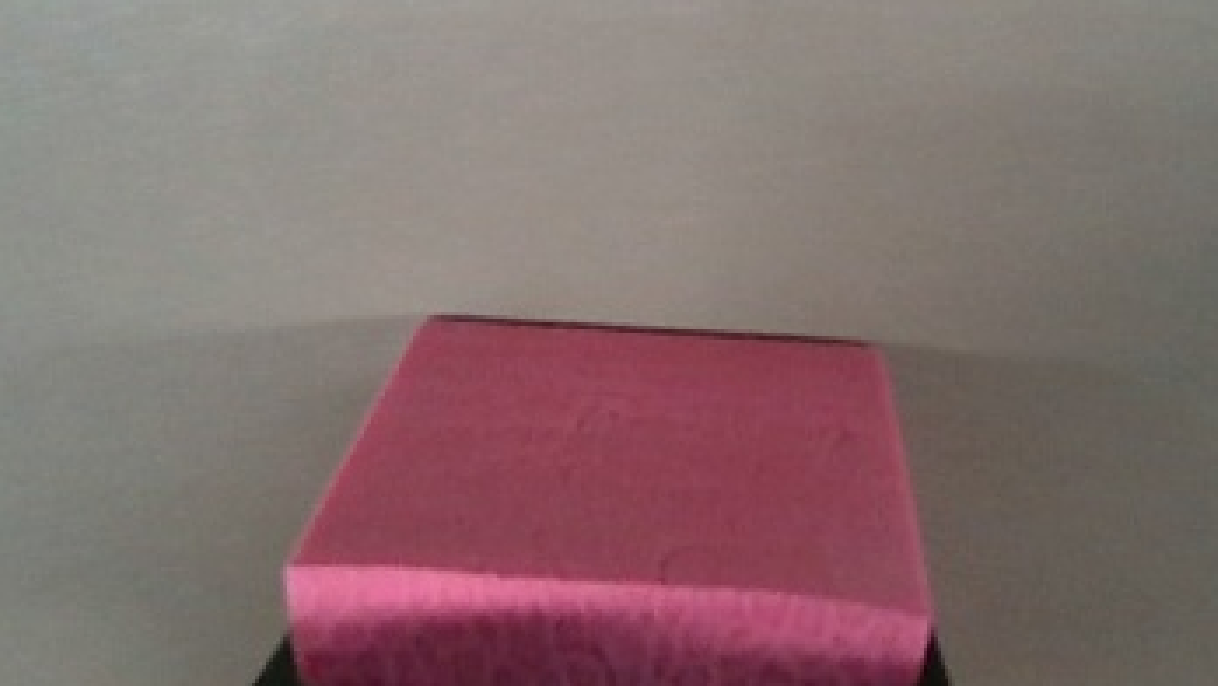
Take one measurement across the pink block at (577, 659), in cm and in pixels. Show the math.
True span ≈ 6.0 cm
Edge pixels: (299, 659), (918, 659)
Span in the image = 918 − 299 = 619 px
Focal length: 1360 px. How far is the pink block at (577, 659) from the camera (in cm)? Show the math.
Depth = focal length × true span / span in the image = 1360 × 6.0 / 619 = 13.2 cm
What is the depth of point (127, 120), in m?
0.175
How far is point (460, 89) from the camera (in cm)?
17.3
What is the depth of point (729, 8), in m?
0.169
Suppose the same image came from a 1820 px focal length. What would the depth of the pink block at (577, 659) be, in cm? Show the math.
Depth = focal length × true span / span in the image = 1820 × 6.0 / 619 = 17.6 cm
